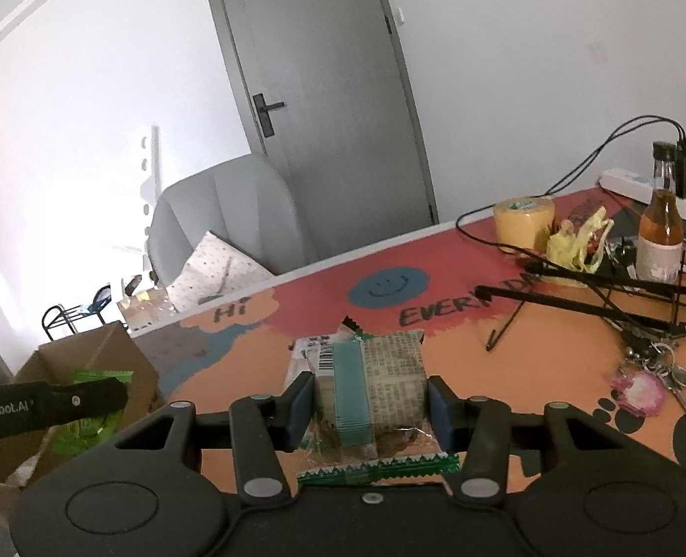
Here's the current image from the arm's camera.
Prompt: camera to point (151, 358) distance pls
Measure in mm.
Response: 445 mm

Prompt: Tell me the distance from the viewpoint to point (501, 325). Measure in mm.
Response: 312 mm

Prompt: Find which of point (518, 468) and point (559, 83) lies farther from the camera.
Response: Point (559, 83)

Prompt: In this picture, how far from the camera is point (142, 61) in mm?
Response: 1487 mm

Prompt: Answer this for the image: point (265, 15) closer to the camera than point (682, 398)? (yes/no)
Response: No

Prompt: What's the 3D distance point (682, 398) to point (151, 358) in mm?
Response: 570 mm

